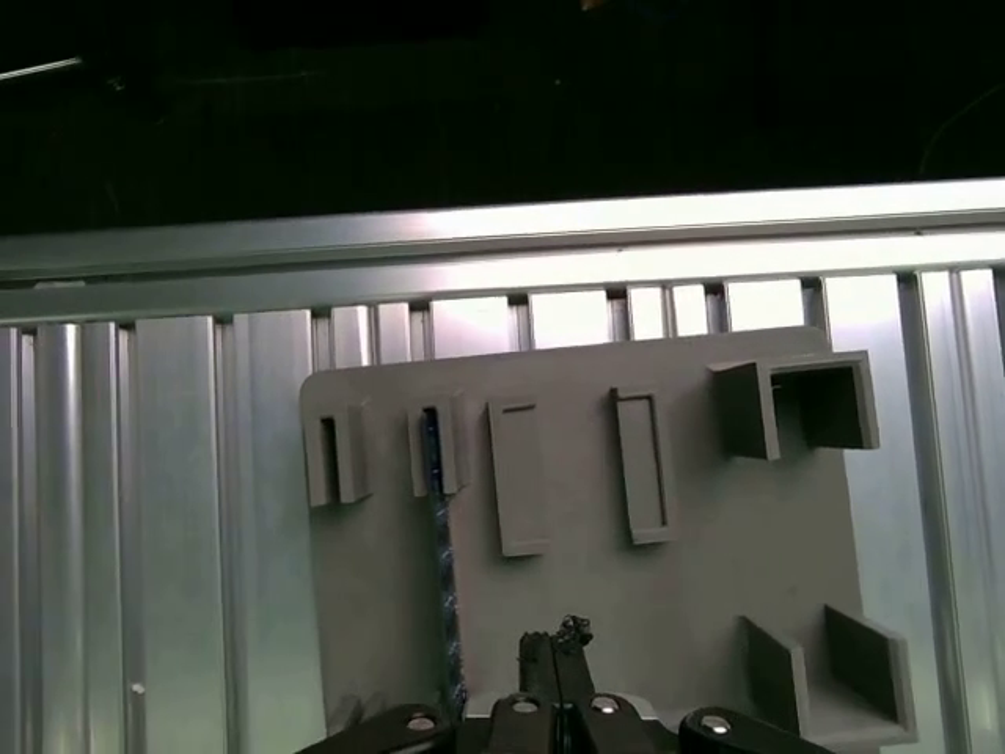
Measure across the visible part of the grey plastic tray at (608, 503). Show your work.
Physical size ≈ 20.6 cm
Opposite edges: (315, 583), (852, 536)
Size in pixels = √((852 − 315)² + (583 − 536)²) = 539 px
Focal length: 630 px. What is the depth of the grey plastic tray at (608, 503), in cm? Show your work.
Depth = focal length × physical size ÷ size in pixels = 630 × 20.6 ÷ 539 = 24.1 cm
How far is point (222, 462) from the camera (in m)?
0.24
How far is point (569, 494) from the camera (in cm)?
23.7
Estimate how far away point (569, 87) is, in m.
1.01
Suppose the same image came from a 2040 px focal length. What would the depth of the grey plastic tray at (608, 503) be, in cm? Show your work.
Depth = focal length × physical size ÷ size in pixels = 2040 × 20.6 ÷ 539 = 78.0 cm
